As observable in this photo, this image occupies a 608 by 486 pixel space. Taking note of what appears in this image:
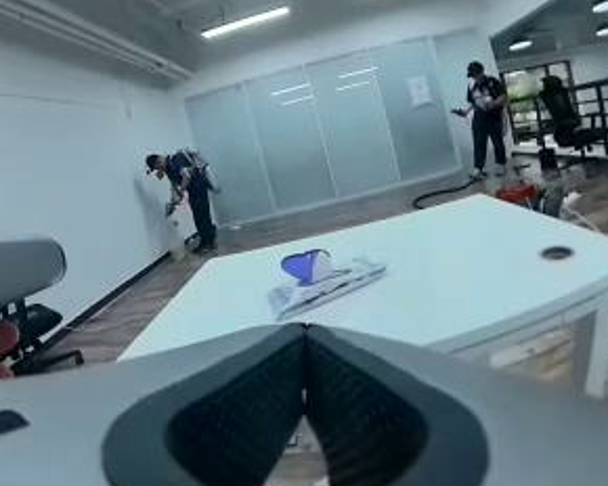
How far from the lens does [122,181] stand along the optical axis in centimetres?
336.7

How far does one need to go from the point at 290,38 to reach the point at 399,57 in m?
1.75

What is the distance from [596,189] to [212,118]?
5.13m

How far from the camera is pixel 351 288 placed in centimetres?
56.5

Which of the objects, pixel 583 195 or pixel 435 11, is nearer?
pixel 583 195

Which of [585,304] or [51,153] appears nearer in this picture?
[585,304]

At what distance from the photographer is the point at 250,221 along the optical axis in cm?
514.9

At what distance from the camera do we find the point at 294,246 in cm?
91.6

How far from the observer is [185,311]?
0.66 meters

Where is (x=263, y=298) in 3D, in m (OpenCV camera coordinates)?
(-0.081, 0.112, 0.641)

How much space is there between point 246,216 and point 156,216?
158.7cm

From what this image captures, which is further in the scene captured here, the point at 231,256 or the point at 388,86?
the point at 388,86

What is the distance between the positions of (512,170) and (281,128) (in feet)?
11.18

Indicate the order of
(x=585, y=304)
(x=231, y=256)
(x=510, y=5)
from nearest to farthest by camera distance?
1. (x=585, y=304)
2. (x=231, y=256)
3. (x=510, y=5)

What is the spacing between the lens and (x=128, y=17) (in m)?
3.21

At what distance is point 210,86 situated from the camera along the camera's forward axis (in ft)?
15.15

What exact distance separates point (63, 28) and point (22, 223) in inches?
69.78

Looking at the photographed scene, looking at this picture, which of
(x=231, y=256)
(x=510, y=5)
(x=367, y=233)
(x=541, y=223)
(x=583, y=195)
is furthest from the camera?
(x=510, y=5)

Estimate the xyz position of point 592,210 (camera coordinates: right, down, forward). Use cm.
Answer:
(222.4, -14.4, 195.2)

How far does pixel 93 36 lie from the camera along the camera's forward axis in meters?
2.40

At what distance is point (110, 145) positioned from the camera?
3224mm

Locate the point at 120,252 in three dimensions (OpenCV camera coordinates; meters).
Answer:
(-1.969, 0.160, 3.188)

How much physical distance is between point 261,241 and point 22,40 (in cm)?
336.2
